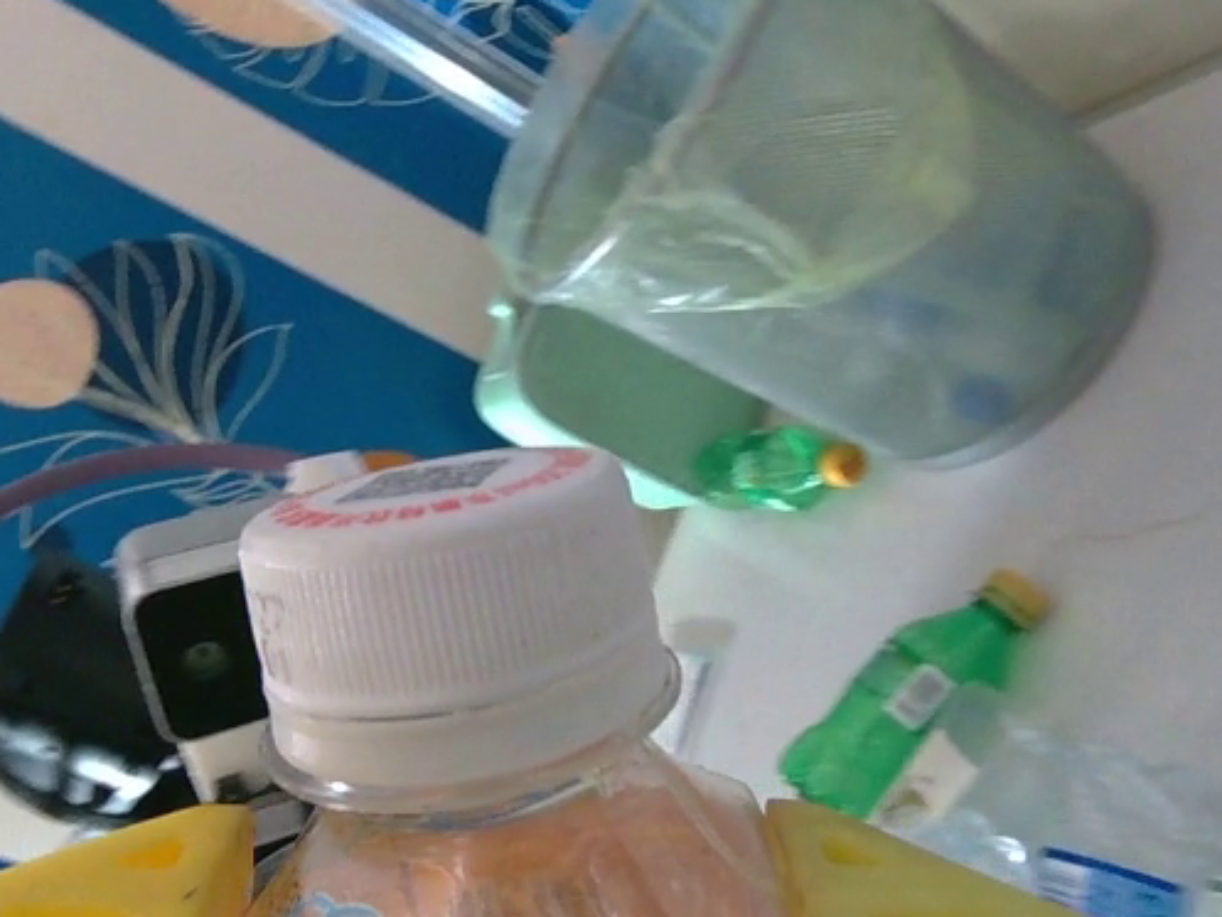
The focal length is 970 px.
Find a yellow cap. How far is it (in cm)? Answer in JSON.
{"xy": [1009, 593], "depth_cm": 49.1}
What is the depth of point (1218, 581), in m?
0.423
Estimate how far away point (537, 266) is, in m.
0.589
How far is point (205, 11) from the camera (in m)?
0.808
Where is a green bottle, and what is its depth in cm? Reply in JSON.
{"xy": [783, 470], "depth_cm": 68.8}
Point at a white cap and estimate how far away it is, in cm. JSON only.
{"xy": [456, 608], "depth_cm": 7.4}
